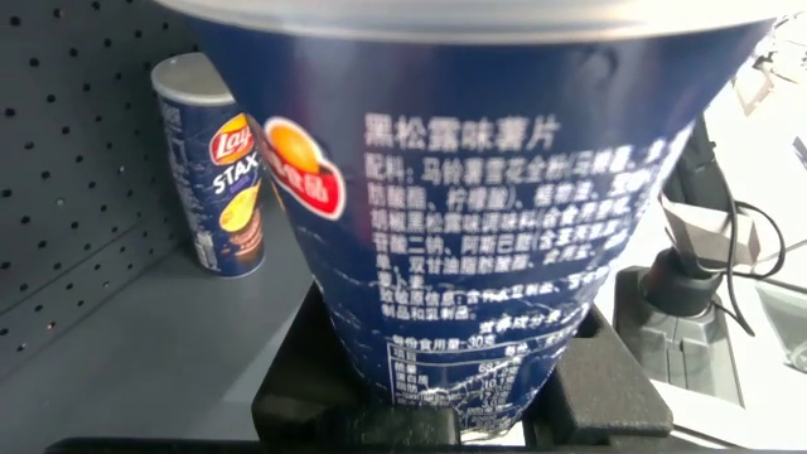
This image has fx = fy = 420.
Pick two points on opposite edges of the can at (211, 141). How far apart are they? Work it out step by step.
True size ≈ 21.0 cm
Edges: (193, 53), (240, 275)
Apparent size = √((240 - 193)² + (275 - 53)²) = 227 px
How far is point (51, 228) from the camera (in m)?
0.316
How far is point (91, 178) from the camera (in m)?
0.330
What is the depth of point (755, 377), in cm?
42.5
